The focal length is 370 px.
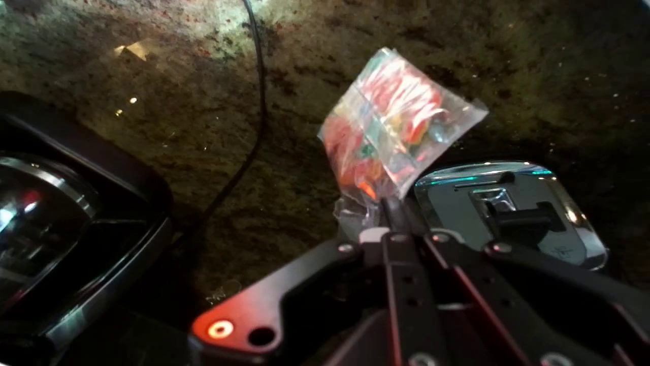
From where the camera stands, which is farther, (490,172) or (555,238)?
(490,172)

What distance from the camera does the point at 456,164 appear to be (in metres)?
0.361

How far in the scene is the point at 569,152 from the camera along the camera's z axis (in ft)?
1.288

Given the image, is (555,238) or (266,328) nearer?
(266,328)

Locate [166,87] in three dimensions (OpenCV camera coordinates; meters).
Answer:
(-0.157, -0.094, 0.363)

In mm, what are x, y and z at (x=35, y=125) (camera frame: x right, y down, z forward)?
(-274, -55, 350)

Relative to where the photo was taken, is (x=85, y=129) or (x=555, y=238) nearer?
(x=555, y=238)

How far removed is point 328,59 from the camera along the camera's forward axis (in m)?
0.346

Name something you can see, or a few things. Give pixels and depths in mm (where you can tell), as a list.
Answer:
- lever (507, 213): 278 mm
- black cord (262, 102)
- packet (390, 122)

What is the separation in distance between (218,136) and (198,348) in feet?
1.096

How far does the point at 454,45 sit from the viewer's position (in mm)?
338

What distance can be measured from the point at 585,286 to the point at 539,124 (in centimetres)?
32.3

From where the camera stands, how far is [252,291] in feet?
0.325

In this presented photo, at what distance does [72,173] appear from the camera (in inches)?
14.25

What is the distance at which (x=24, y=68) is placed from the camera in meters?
0.356

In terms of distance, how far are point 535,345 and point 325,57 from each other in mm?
314

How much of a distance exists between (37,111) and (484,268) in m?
0.423

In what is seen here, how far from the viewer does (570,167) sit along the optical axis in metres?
0.402
